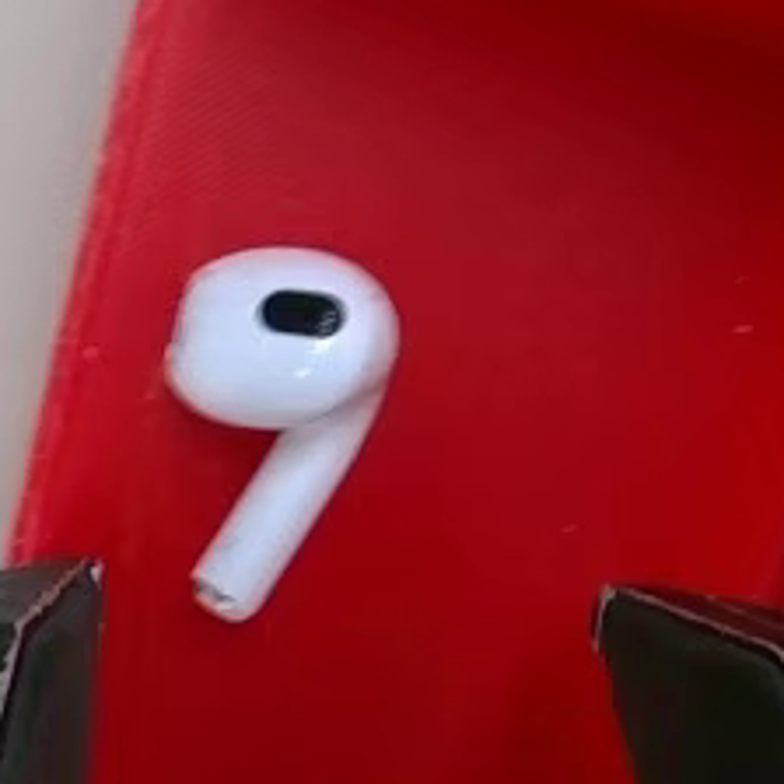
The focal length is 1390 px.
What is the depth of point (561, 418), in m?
0.126
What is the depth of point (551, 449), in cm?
12.6
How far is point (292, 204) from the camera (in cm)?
11.9
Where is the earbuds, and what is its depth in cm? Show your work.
Position in the image: (285, 383)
Opposite edges: (173, 394), (349, 465)
Apparent size = sqrt((349 - 173)**2 + (465 - 394)**2) = 190 px
Real size ~ 1.6 cm
Distance = focal length * real size / apparent size = 1390 * 1.6 / 190 = 11.7 cm
